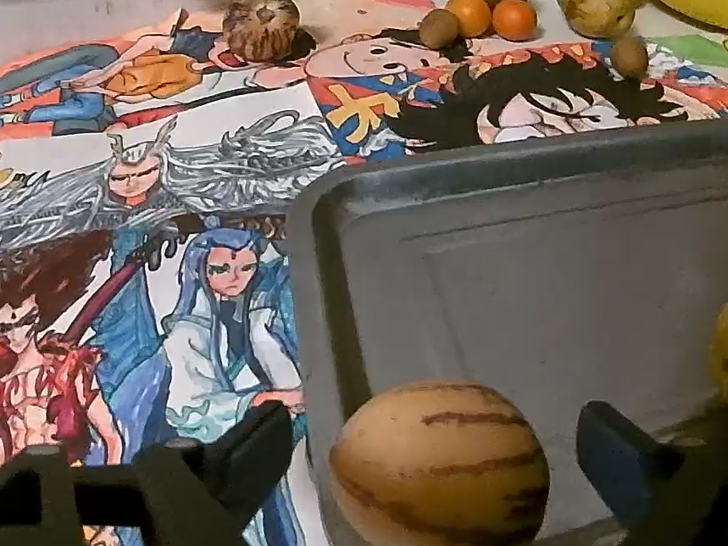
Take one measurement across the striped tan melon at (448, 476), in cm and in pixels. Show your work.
True size ≈ 4.5 cm
Endpoints: (330, 469), (549, 483)
Size in the image = sqrt((549 - 330)^2 + (483 - 469)^2) = 219 px
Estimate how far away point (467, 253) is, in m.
0.27
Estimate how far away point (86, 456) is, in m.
0.18
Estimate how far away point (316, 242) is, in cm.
25.5
